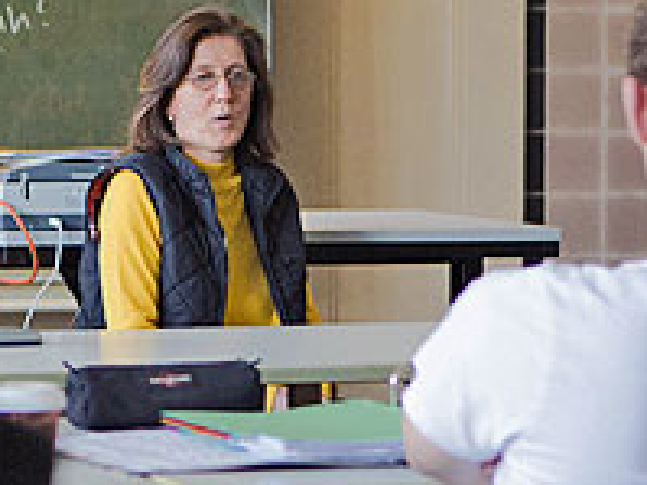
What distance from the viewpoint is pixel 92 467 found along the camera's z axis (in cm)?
246

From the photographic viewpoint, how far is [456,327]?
73.5 inches

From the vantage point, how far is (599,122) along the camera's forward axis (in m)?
6.69

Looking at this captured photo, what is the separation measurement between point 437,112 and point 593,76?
0.47m

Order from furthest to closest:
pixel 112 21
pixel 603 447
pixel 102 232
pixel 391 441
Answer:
pixel 112 21 > pixel 102 232 > pixel 391 441 > pixel 603 447

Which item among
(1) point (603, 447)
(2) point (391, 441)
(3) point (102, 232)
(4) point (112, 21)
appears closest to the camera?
(1) point (603, 447)

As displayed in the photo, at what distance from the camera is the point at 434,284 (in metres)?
6.64

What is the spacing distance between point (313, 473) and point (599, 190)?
4.23 meters

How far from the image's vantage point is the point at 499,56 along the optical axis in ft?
21.5

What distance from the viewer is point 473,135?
6.53 m

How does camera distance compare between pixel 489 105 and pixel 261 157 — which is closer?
pixel 261 157

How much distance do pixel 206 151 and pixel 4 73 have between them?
1813 mm

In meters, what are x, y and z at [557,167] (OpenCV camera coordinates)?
(0.64, -0.21, 6.66)

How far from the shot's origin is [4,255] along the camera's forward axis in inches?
237

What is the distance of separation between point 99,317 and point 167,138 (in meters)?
0.36

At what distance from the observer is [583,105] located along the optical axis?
6668mm

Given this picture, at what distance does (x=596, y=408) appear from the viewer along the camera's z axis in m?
1.75

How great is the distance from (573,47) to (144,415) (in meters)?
3.96

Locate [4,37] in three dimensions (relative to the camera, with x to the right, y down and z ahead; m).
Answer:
(-0.82, -0.53, 6.13)

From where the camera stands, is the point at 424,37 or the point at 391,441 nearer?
the point at 391,441

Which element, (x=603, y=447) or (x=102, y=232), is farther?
(x=102, y=232)

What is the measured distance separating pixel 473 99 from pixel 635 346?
482 cm

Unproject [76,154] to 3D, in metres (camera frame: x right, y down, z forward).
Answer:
(-0.61, -0.22, 5.84)
